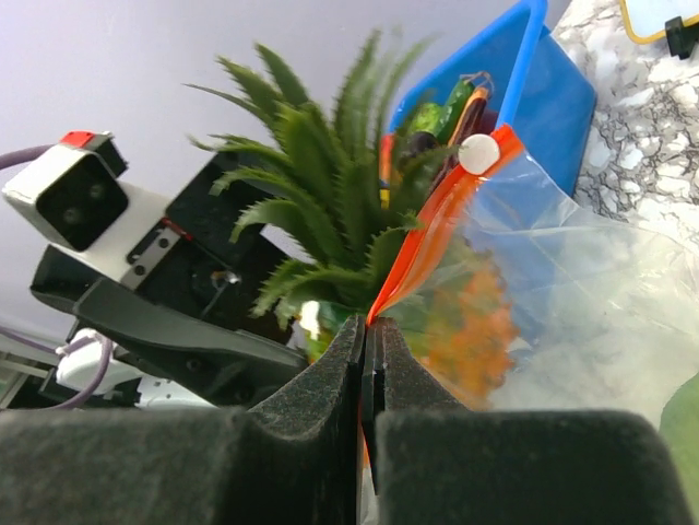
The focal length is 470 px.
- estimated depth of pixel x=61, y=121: 65.8 centimeters
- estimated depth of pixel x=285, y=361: 20.5 centimeters
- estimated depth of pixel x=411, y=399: 8.0 centimeters
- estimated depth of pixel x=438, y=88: 63.6 centimeters
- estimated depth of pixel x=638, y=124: 43.0 centimeters
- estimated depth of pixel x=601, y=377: 36.0 centimeters
